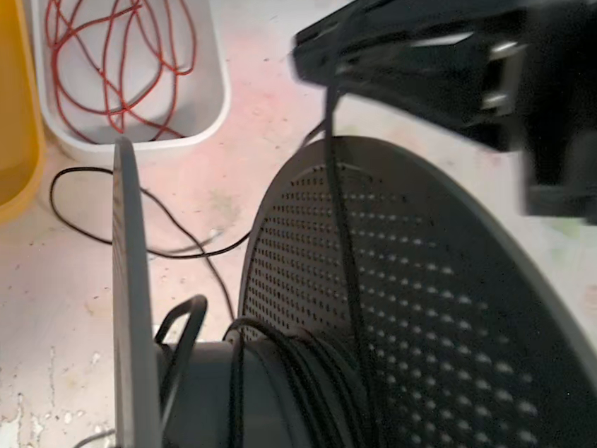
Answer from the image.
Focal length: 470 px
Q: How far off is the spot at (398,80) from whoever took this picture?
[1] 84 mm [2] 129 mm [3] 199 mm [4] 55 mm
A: 3
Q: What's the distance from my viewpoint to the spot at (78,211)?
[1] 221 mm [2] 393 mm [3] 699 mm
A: 2
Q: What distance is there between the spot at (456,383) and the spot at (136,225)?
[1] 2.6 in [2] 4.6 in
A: 1
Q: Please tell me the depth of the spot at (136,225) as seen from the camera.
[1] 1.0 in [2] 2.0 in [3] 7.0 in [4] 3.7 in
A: 4
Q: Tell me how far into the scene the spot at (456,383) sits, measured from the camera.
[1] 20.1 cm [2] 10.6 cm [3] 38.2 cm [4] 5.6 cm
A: 2
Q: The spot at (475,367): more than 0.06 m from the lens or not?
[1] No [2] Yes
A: 2
